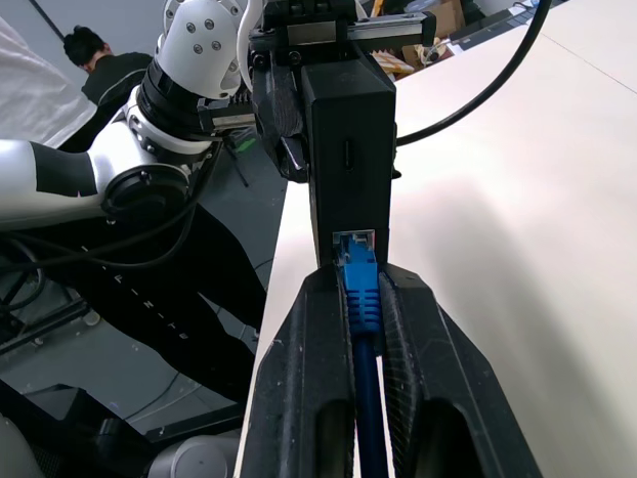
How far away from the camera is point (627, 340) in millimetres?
226

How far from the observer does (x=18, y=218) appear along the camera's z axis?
0.268 m

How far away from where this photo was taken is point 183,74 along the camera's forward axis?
0.248m

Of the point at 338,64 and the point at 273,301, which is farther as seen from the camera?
the point at 273,301

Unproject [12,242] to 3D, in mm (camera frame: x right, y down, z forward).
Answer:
(-218, 2, 285)

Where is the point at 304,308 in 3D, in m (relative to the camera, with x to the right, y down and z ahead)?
(-0.002, 0.013, 0.073)

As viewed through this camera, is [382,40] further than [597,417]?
No

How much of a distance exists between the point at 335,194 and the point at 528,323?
0.704 feet

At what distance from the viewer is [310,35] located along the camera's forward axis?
134 millimetres

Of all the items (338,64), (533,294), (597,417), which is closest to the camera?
(338,64)

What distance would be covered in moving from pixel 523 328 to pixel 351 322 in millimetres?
221

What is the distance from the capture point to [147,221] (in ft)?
1.005

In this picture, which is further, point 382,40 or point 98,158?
point 98,158

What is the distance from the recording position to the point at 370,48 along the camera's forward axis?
141 mm

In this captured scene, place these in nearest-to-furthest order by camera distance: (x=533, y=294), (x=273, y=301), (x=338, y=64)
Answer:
(x=338, y=64) < (x=533, y=294) < (x=273, y=301)

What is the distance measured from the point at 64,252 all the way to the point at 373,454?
1.081ft

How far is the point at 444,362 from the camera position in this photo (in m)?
0.063

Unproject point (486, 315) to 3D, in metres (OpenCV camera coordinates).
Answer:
(0.116, 0.053, 0.280)

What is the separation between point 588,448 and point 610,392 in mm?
33

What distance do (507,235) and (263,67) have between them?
0.258 metres

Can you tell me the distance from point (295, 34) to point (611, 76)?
440 millimetres

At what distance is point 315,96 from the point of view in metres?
0.094

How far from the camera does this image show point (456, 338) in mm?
67
